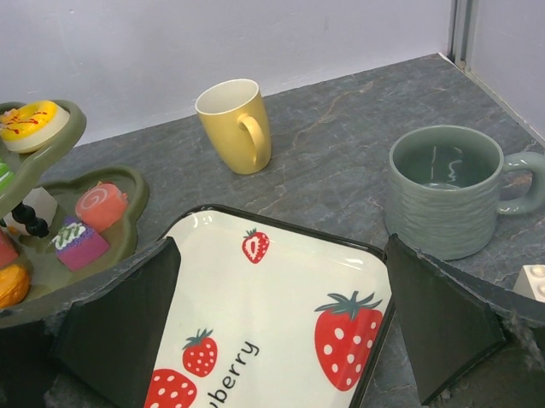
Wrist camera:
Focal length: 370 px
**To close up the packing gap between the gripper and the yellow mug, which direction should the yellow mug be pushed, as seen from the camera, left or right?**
right

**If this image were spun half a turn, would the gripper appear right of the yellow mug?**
no

